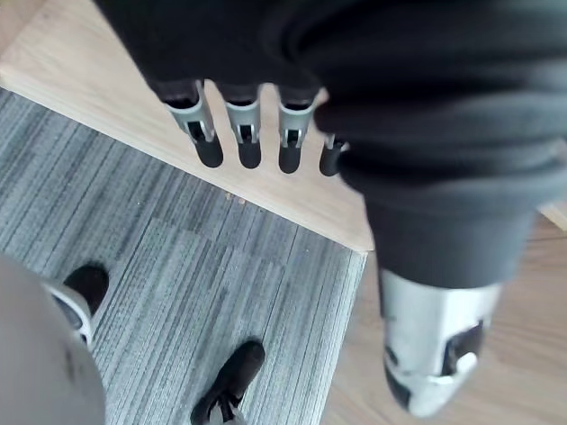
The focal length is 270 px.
Between pixel (x=323, y=242) and pixel (x=236, y=181), the one that lies farther from the camera is pixel (x=323, y=242).
The distance from pixel (x=323, y=242) to pixel (x=236, y=181) is two hundred eighty-six millimetres.
Ranking pixel (x=253, y=358) and pixel (x=17, y=317) by depth, the farther comes out as pixel (x=253, y=358).
The depth of pixel (x=94, y=177) is five hundred nineteen millimetres.
The real-world distance between pixel (x=186, y=68) and pixel (x=104, y=103) is approximately five hundred twenty-four millimetres.
By my estimate, pixel (x=186, y=68) is seventy-two millimetres from the camera.
